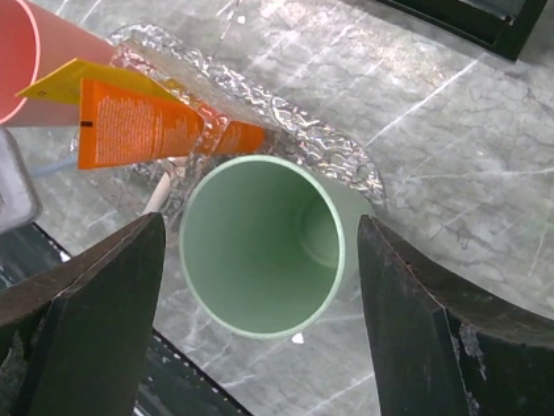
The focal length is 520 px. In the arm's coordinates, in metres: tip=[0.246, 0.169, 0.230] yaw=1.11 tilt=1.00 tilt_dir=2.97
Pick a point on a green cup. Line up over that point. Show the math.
Green cup: pixel (269, 229)
Spot straight below the gripper: (407, 209)
Gap right in the image ≈ -0.080 m
Gap up in the image ≈ -0.013 m
Image right, in the arm's axes = (cos(yaw), sin(yaw)) = (cos(1.11), sin(1.11)) = (0.445, 0.896)
Image up, in the arm's axes = (-sin(yaw), cos(yaw)) = (-0.896, 0.445)
Move = gap right × image right + gap up × image up = -0.080 × (0.445, 0.896) + (-0.013) × (-0.896, 0.445) = (-0.024, -0.077) m
Target = tip + move = (0.246, 0.169) + (-0.024, -0.077) = (0.222, 0.092) m
Length of the move = √((-0.024)² + (-0.077)²) = 0.081 m
Lined up before the move (within 0.02 m)? 0.081 ≥ 0.02, so no
